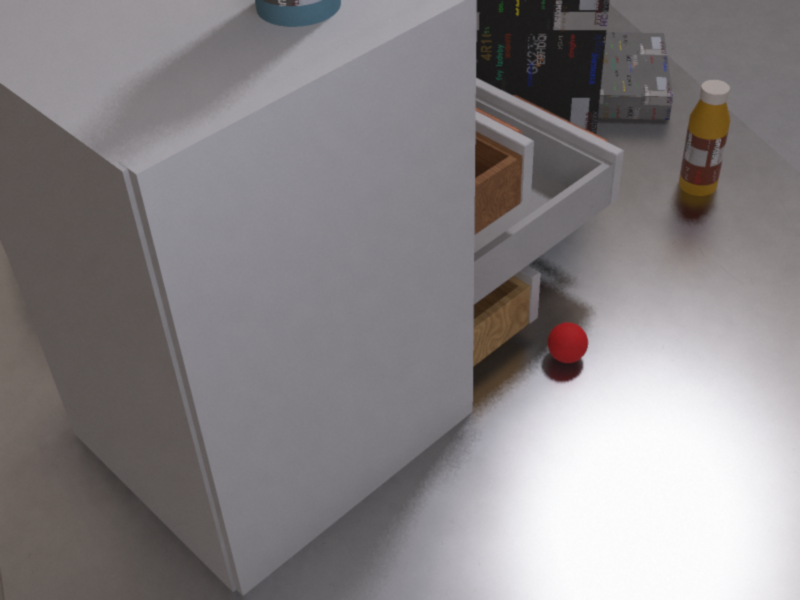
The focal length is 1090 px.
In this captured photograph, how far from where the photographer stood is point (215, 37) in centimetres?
71.8

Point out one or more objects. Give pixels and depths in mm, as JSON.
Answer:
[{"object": "ball", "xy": [567, 342], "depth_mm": 1055}]

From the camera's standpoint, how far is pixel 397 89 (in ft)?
2.410

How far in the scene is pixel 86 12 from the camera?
0.749 meters

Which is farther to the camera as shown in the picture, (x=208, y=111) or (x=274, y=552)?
(x=274, y=552)

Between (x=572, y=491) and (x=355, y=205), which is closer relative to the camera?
(x=355, y=205)

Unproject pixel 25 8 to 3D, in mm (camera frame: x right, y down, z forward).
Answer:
(-259, -202, 757)

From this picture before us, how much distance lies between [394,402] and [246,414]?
17.6cm

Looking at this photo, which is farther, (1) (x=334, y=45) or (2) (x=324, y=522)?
(2) (x=324, y=522)

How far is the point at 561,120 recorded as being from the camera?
110.3cm

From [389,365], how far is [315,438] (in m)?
0.085

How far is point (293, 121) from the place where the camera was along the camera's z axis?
2.225 ft

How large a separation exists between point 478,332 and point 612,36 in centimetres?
61.8

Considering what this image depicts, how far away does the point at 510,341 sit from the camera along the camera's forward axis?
1.107 m

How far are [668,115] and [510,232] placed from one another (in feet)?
1.578

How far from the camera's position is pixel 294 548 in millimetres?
928

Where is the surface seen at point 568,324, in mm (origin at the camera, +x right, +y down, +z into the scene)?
(164, 24, 1067)

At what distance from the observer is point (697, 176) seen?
4.100ft
